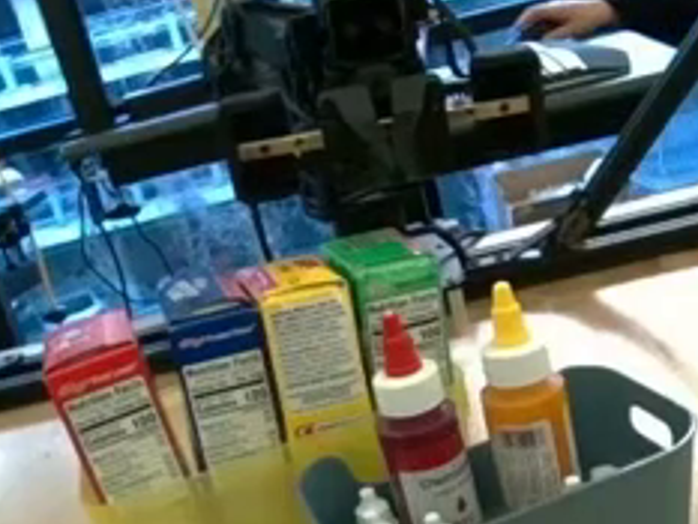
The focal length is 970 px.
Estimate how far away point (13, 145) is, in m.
3.482
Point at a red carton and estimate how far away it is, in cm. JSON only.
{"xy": [100, 384], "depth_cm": 42.3}
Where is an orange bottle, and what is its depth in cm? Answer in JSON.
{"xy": [528, 402], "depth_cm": 38.9}
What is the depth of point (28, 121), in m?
3.443
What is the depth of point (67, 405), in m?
0.425
